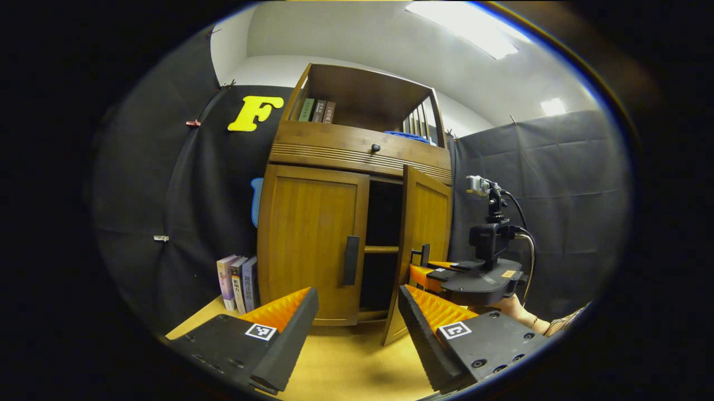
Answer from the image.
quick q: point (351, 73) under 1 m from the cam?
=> yes
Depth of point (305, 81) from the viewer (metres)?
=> 0.663
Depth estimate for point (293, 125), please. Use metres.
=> 0.466
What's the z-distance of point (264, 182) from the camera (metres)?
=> 0.422
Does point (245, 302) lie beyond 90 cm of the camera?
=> no
